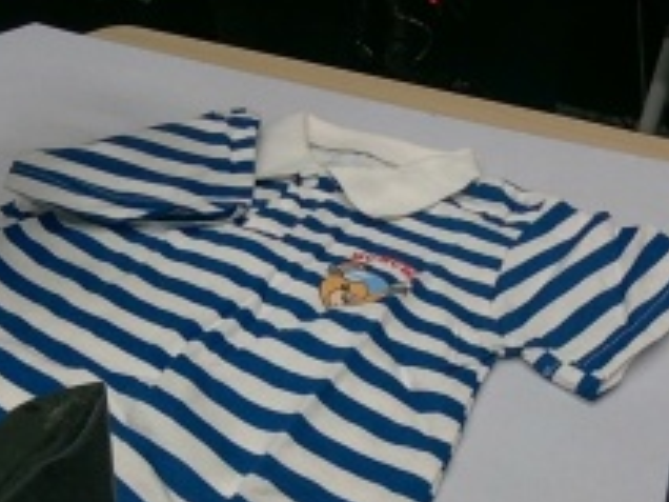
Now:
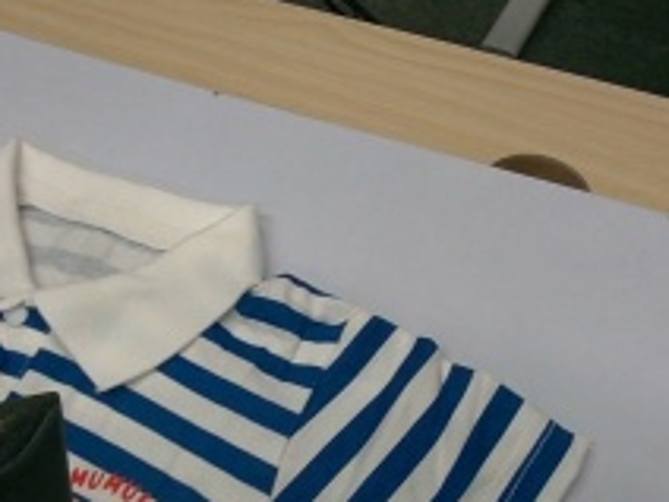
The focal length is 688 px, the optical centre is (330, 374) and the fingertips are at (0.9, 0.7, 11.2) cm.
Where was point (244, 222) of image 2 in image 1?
[468, 153]
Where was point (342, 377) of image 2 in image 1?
[544, 227]
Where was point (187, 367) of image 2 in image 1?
[431, 216]
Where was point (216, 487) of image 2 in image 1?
[458, 266]
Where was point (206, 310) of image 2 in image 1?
[445, 188]
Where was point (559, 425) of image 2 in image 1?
out of view
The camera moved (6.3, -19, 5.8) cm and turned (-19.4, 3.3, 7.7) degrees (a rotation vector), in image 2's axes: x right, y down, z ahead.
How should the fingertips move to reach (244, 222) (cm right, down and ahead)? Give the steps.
Match in image 1: (468, 153)
Lens distortion: small
Without the rotation = (468, 153) rotated by (19.4, -3.3, -7.7) degrees = (396, -162)
Shift in y = -162 - 222 = -384 px
Pixels from centre = -162 - 374 = -536 px
Depth = (focal length × move down - pixels from centre × move ahead) / shift = (688 × (-19) - (-536) × 5.8) / (-384) = (-13072 - (-3108.8)) / (-384) = -9963.2 / (-384) = 25.9 cm
Right of the camera = (x - centre x) × depth / focal length = (244 - 330) × 25.9 / 688 = -3.2 cm
Down from the camera = (y - centre y) × depth / focal length = (222 - 374) × 25.9 / 688 = -5.7 cm
From the fingertips = (right, down, depth) - fingertips = (-3.2, -5.7, 25.9) - (0.9, 0.7, 11.2) = (-4.1, -6.4, 14.7) cm
Is that point where the fingertips would close? no
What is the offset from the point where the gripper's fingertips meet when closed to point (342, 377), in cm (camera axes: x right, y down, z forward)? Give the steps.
Match in image 1: (544, 227)
Lens distortion: small
Without the rotation = (544, 227) rotated by (19.4, -3.3, -7.7) degrees = (489, -72)
Shift in y = -72 - 377 = -449 px
Pixels from centre = -72 - 374 = -446 px
Depth = (focal length × move down - pixels from centre × move ahead) / shift = (688 × (-19) - (-446) × 5.8) / (-449) = (-13072 - (-2586.8)) / (-449) = -10485.2 / (-449) = 23.4 cm
Right of the camera = (x - centre x) × depth / focal length = (342 - 330) × 23.4 / 688 = 0.4 cm
Down from the camera = (y - centre y) × depth / focal length = (377 - 374) × 23.4 / 688 = 0.1 cm
From the fingertips = (right, down, depth) - fingertips = (0.4, 0.1, 23.4) - (0.9, 0.7, 11.2) = (-0.5, -0.6, 12.2) cm
Is that point where the fingertips would close? no
